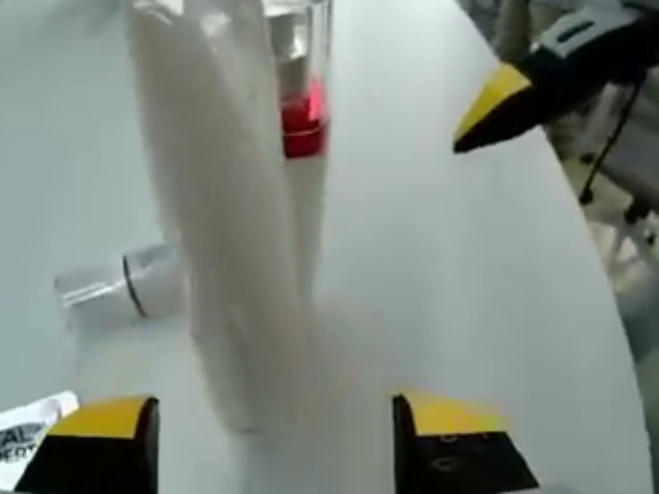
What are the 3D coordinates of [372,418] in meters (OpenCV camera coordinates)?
(0.022, 0.080, 0.191)

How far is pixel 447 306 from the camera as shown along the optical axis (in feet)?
0.782

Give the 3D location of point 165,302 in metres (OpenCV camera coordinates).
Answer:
(-0.083, 0.030, 0.207)

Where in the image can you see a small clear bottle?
(114, 290)

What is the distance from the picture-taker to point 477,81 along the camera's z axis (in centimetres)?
44.7

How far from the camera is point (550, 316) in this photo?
0.781 ft

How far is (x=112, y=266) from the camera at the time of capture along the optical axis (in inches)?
7.79

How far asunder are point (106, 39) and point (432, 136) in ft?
1.499

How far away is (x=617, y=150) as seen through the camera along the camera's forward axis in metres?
1.029

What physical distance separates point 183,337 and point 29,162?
0.744 feet

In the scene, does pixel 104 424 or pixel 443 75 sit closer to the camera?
pixel 104 424

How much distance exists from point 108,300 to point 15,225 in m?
0.126

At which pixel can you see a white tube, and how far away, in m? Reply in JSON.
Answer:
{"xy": [222, 183], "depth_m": 0.059}

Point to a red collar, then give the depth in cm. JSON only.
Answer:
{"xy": [297, 84], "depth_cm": 11.6}

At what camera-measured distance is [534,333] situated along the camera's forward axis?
230 millimetres

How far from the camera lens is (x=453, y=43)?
20.96 inches

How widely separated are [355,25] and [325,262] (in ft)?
1.421

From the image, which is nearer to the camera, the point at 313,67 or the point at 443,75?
the point at 313,67

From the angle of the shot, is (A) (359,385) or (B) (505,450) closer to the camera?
(B) (505,450)

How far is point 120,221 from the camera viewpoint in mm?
258
